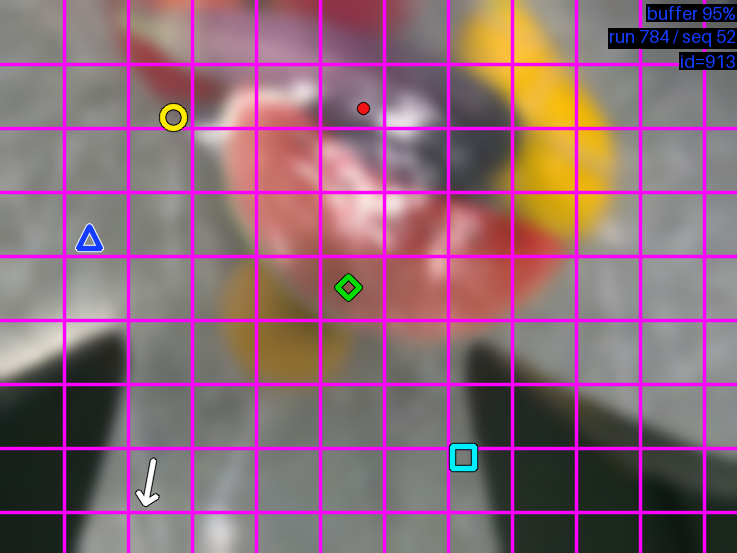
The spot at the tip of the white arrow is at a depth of twenty-nine centimetres.
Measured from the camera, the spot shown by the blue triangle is twenty-nine centimetres away.
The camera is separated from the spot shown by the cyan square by thirty-five centimetres.
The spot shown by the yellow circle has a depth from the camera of thirty-one centimetres.
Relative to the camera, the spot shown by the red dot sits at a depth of twenty-three centimetres.
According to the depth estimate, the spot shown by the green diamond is twenty-four centimetres from the camera.
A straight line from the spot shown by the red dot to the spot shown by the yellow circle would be thirteen centimetres long.
